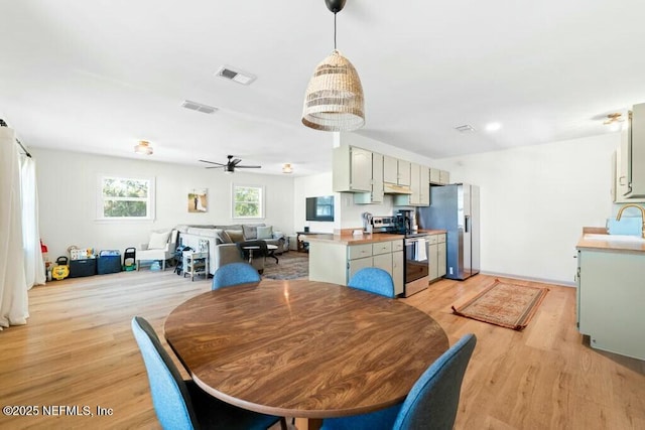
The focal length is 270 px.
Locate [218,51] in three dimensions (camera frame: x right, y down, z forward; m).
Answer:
(-0.80, -1.26, 2.06)

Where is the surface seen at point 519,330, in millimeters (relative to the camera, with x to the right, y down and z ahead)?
(2051, 1206, 2787)

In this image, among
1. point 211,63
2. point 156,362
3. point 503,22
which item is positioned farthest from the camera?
point 211,63

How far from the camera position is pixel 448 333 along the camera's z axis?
2723 millimetres

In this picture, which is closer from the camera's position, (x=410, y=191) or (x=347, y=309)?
(x=347, y=309)

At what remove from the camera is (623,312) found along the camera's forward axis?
229 centimetres

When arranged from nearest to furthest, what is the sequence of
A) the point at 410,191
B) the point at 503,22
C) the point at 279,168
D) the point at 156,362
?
the point at 156,362
the point at 503,22
the point at 410,191
the point at 279,168

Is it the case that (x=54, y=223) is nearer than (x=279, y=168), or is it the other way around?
(x=54, y=223)

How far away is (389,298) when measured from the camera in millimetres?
1625

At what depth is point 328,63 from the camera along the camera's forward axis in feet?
4.44

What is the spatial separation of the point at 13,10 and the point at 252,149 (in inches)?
142

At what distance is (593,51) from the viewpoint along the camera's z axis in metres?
2.04

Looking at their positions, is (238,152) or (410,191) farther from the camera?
(238,152)

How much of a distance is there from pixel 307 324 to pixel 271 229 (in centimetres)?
699

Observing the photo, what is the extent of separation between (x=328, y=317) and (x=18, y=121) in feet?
16.5

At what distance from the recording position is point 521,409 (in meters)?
1.71

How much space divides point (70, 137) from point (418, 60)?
17.6 ft

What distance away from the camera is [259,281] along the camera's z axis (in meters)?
2.04

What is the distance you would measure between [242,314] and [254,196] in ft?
23.5

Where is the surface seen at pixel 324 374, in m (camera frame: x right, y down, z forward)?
(0.00, 0.51, 0.85)

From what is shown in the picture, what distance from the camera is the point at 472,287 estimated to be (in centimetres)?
432

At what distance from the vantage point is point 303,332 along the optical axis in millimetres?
1160

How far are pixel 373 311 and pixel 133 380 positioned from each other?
1.96m
